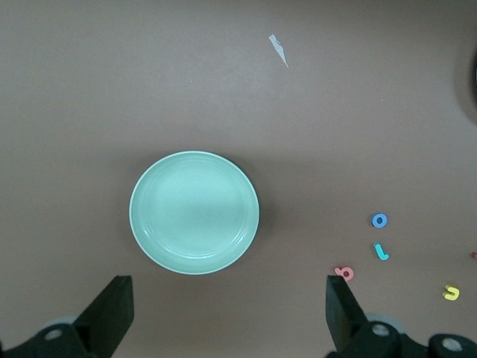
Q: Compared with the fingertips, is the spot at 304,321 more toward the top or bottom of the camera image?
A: bottom
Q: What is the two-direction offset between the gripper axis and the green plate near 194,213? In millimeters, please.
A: 81 mm left and 58 mm down
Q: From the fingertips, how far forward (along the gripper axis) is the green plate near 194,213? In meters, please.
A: 0.361 m
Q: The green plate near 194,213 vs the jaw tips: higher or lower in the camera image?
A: higher
